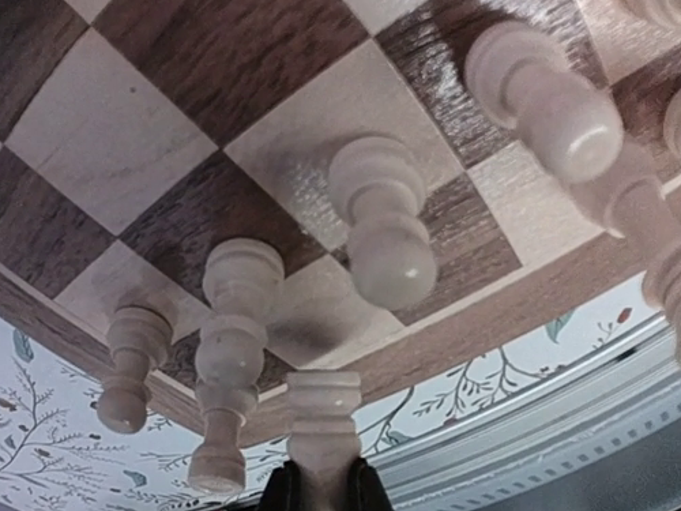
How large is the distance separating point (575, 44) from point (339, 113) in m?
0.041

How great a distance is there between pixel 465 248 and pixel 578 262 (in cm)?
2.9

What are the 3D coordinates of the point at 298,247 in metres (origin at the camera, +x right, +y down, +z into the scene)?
(-0.008, -0.002, 0.089)

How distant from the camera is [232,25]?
6.0 centimetres

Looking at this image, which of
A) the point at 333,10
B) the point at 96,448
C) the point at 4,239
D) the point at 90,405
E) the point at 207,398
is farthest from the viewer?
the point at 96,448

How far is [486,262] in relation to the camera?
0.094m

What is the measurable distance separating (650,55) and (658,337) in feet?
0.474

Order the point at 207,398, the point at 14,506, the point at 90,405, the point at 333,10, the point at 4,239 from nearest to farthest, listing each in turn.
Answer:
the point at 333,10, the point at 4,239, the point at 207,398, the point at 90,405, the point at 14,506

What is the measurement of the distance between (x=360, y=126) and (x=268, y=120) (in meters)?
0.015

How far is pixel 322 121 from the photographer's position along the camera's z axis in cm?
7.2

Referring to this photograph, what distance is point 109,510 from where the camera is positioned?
28.5cm

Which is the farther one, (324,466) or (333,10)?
(324,466)

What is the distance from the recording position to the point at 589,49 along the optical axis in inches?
2.51

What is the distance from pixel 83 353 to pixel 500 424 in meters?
0.175

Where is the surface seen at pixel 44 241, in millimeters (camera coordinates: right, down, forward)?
(-62, -3, 84)

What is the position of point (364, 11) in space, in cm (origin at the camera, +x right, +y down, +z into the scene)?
(0.4, -3.5, 6.0)

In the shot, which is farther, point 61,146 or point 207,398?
point 207,398

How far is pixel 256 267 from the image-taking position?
0.083 meters

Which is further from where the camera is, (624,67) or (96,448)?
(96,448)

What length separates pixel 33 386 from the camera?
0.552ft

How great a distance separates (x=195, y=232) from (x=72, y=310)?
43mm

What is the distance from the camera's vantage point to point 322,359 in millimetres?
114

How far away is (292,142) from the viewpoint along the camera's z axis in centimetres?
7.4
